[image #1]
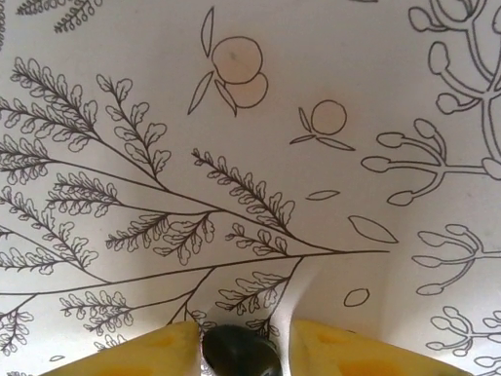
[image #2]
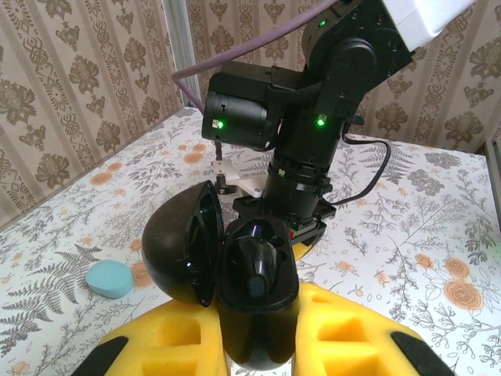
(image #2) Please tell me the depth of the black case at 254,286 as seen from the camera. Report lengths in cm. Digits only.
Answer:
6.7
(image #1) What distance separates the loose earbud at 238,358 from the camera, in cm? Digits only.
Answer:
8.5
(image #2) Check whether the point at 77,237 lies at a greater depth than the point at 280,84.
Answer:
yes
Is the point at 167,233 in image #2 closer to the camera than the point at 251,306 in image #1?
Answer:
yes
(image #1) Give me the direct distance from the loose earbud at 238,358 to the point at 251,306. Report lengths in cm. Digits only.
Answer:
1.2
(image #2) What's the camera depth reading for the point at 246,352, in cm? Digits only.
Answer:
7.1
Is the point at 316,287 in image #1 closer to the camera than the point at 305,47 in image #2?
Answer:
yes
